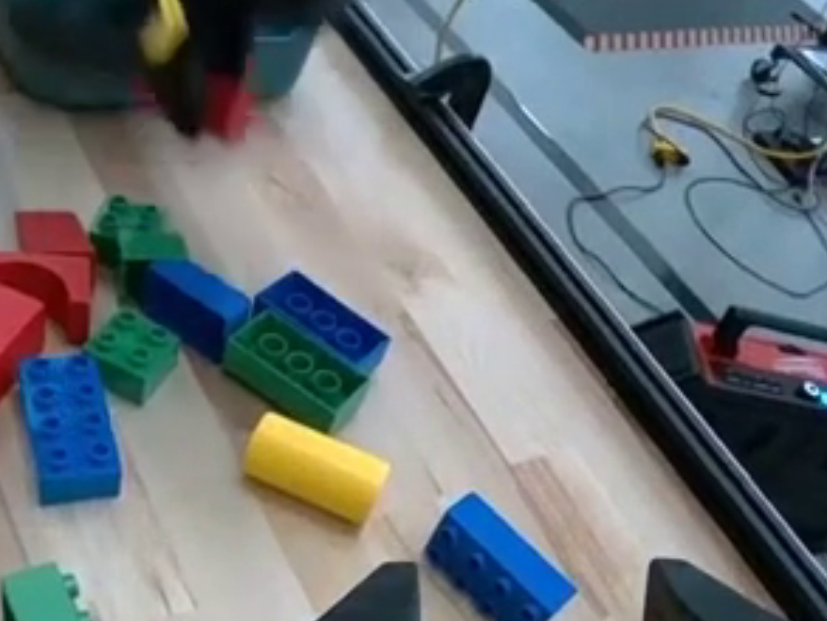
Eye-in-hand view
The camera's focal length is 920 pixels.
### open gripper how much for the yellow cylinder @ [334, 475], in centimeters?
about 3.1 centimeters

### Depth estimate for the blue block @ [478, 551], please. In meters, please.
about 0.395 meters

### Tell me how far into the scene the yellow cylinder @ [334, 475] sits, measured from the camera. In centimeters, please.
about 40.0 centimeters

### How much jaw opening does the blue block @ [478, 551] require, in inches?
about 1.4 inches

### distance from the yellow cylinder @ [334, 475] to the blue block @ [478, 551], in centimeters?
about 7.1 centimeters

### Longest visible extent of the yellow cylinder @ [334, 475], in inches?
about 2.3 inches

